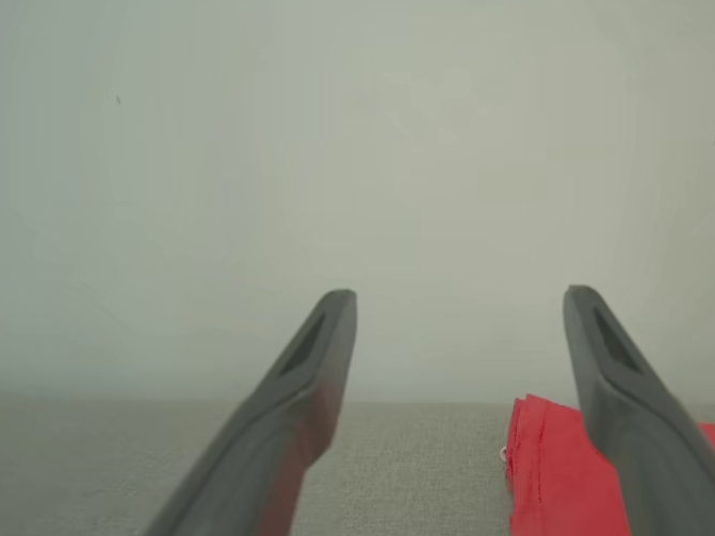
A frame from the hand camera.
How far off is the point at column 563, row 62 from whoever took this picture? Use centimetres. Looks like 45.2cm.
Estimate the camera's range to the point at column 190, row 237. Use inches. Roughly 23.5in.
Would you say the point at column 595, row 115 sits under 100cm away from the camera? Yes.
